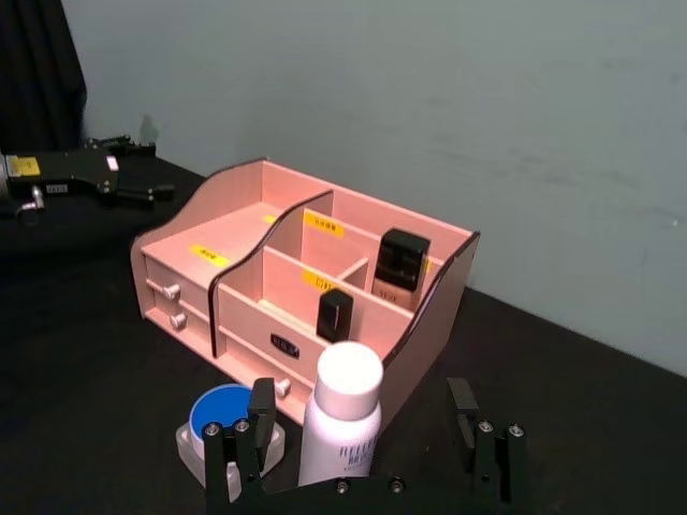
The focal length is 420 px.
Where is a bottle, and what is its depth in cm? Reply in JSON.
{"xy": [341, 423], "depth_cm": 22.1}
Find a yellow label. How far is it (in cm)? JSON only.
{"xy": [325, 224], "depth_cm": 42.2}
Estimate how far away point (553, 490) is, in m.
0.324
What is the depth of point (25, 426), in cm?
32.8
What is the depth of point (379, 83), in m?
0.550
